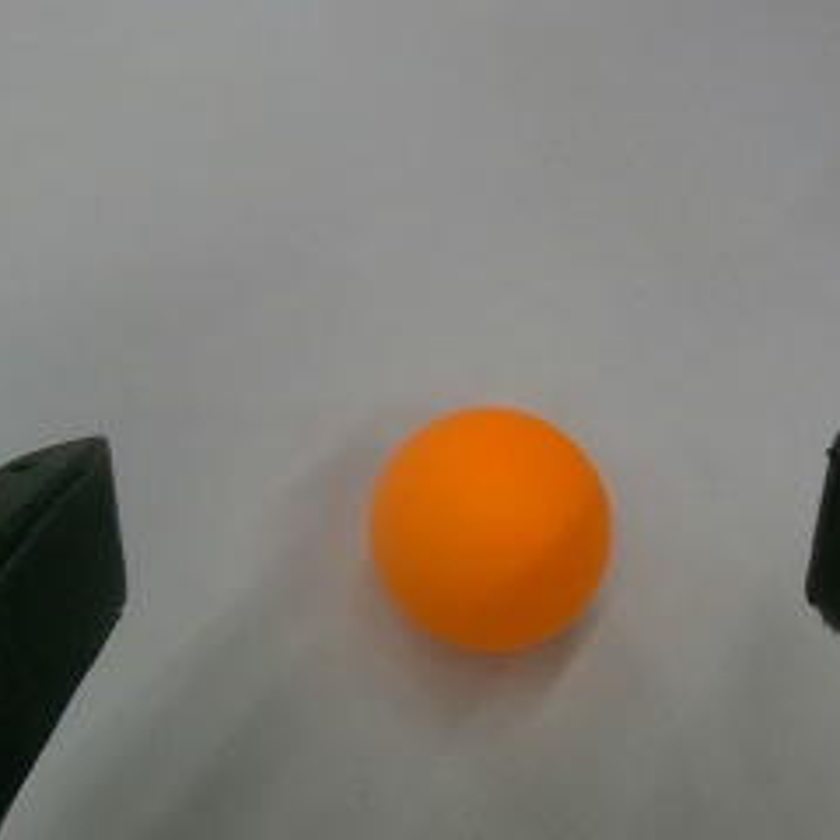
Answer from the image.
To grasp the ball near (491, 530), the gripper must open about 3.7 cm.
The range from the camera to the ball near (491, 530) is 11.0 cm.
